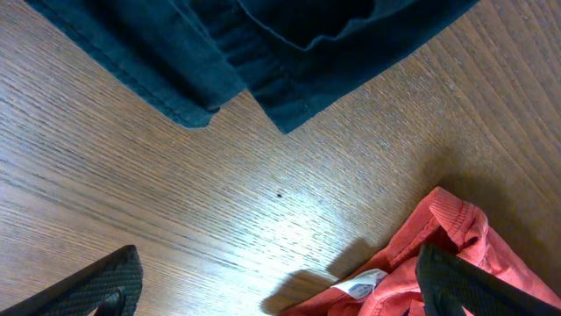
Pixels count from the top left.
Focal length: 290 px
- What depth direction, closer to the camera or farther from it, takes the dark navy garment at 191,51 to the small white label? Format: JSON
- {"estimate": "farther"}
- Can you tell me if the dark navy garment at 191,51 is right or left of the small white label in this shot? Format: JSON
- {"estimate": "left"}
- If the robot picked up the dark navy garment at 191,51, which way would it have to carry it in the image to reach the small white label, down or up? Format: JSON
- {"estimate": "down"}
